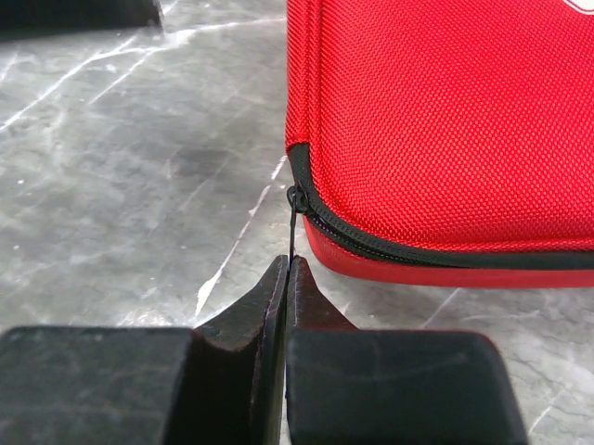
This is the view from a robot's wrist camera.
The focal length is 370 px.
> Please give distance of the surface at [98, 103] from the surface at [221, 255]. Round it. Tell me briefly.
Estimated: 0.14 m.
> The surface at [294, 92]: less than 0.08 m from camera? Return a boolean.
False
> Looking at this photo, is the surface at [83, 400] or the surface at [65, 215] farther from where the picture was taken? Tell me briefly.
Looks like the surface at [65, 215].
